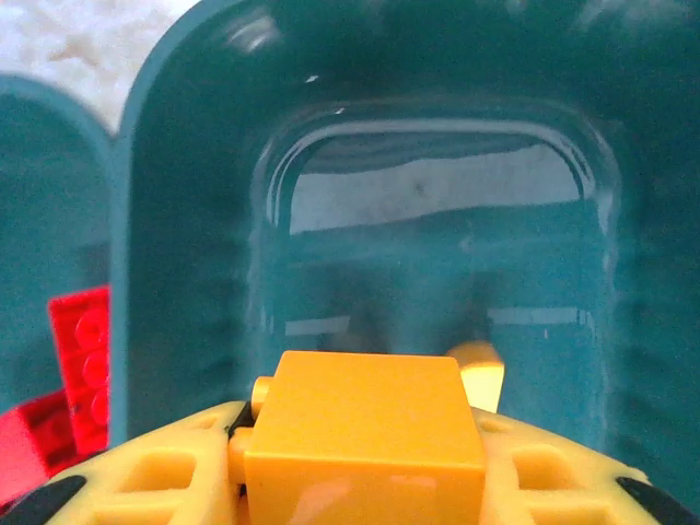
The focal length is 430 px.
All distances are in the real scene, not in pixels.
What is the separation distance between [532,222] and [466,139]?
0.039 metres

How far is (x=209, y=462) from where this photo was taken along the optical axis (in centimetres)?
6.8

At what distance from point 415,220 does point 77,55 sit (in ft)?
0.576

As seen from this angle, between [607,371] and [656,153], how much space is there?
0.074 metres

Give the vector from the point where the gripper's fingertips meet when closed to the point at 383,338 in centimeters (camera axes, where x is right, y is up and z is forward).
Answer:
(1.3, 0.7, 7.8)

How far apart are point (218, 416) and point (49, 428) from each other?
0.471 feet

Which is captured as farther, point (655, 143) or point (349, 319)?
point (349, 319)

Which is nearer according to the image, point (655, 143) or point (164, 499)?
point (164, 499)

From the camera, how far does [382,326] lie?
17.1cm

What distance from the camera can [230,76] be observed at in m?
0.128

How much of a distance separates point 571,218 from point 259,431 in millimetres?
134

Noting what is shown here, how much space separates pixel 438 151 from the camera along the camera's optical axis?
0.529 feet

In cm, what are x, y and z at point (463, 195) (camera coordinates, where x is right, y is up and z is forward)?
(4.2, 2.7, 16.2)

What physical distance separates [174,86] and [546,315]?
5.66 inches

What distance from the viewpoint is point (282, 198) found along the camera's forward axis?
173mm

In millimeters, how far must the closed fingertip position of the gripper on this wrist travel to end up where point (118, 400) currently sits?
70

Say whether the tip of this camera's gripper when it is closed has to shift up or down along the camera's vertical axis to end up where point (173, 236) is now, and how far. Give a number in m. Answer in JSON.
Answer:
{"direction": "up", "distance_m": 0.045}

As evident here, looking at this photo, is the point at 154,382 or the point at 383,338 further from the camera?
the point at 383,338

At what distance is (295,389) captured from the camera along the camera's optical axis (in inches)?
2.89

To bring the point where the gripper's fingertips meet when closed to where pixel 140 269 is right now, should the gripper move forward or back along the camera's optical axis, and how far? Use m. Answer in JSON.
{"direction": "forward", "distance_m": 0.029}

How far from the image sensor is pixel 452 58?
13.1cm

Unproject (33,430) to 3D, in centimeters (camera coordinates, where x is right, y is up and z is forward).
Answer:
(-12.8, -6.6, 17.2)

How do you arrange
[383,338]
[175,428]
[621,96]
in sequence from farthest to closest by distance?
[383,338] → [621,96] → [175,428]

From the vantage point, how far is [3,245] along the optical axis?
20.8cm

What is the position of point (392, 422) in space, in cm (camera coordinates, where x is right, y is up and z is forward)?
(0.6, -2.4, 6.7)

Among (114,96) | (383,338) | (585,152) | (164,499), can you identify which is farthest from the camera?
(114,96)

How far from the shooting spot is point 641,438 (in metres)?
0.135
